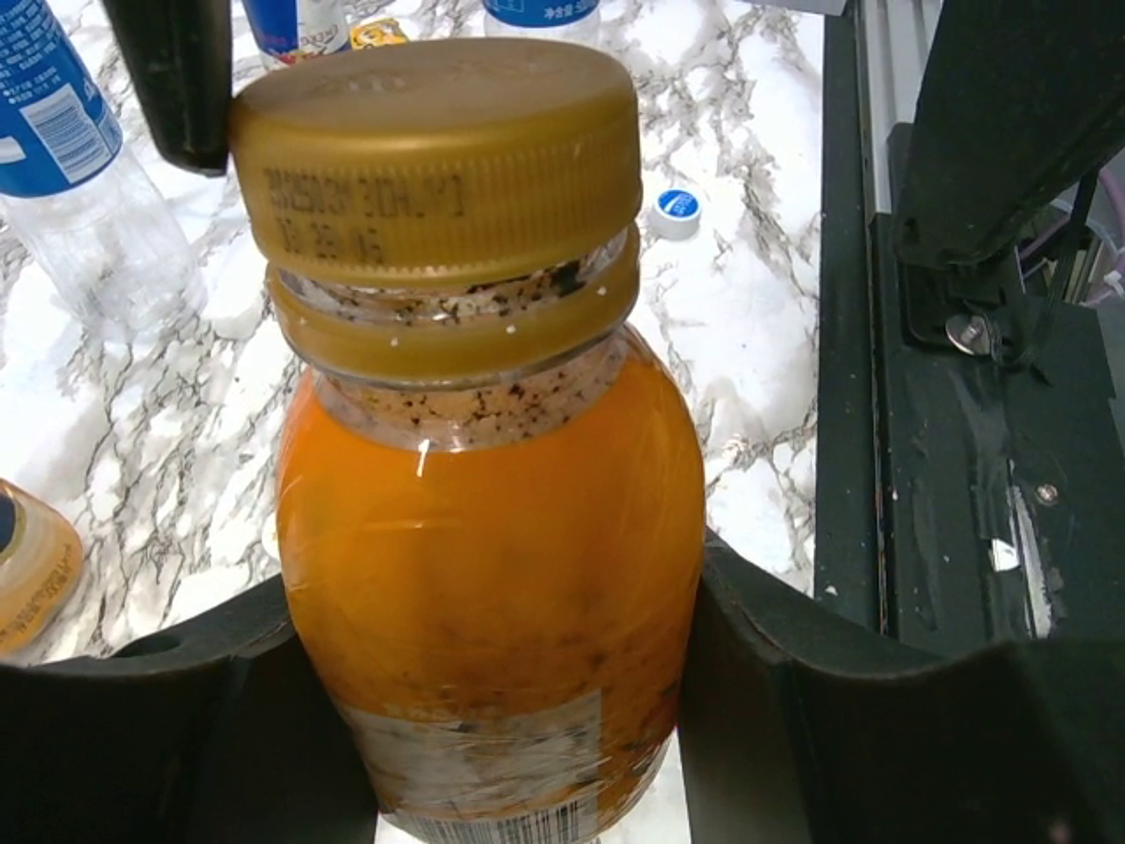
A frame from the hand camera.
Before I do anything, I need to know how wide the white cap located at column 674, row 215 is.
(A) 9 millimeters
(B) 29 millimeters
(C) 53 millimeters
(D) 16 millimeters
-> (B)
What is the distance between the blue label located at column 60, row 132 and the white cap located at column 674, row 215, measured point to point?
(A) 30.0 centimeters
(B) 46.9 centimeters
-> (A)
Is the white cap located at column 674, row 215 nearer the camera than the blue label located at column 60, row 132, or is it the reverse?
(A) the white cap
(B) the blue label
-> (B)
